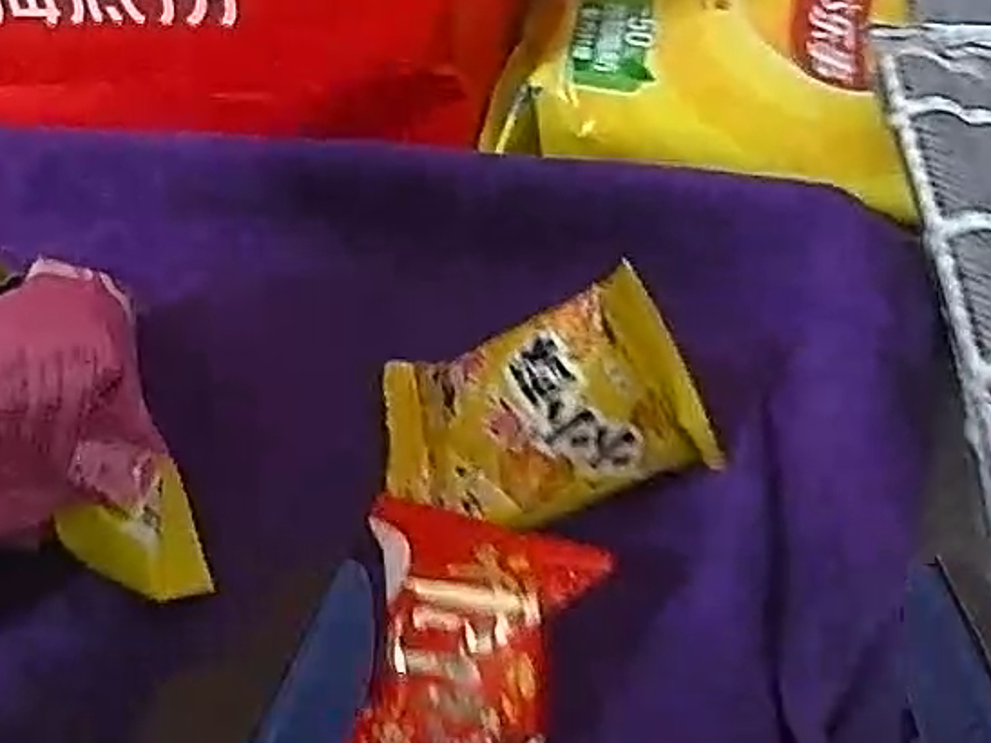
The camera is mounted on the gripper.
In pixel coordinates with the origin at the top-left and y increasing downward, which has the smaller y value: the yellow tea pack or the red packet near (464, 653)? the yellow tea pack
If you pull the purple cloth near (292, 236) toward the centre of the photo, on which side of it are you, left or right? right
